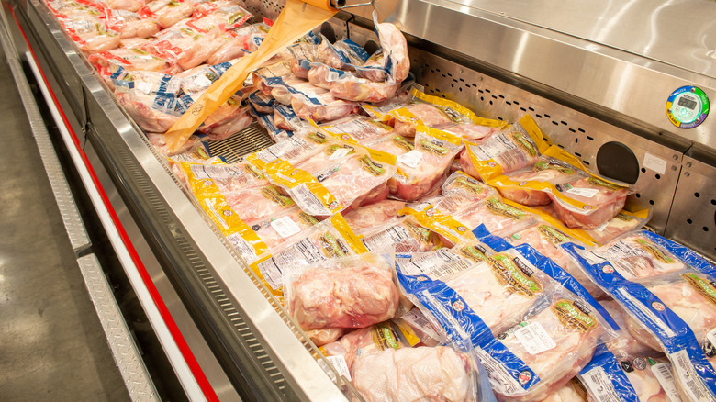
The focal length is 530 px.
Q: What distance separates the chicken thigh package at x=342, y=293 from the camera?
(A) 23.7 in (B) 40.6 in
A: (B) 40.6 in
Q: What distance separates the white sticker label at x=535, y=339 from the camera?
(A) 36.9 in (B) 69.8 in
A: (A) 36.9 in
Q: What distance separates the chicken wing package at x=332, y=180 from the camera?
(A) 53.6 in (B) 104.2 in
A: (A) 53.6 in
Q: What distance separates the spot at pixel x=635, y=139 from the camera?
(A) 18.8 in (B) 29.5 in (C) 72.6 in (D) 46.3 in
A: (D) 46.3 in
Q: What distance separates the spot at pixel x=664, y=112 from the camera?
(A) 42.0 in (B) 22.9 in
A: (A) 42.0 in
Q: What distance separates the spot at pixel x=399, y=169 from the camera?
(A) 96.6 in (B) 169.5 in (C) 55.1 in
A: (C) 55.1 in
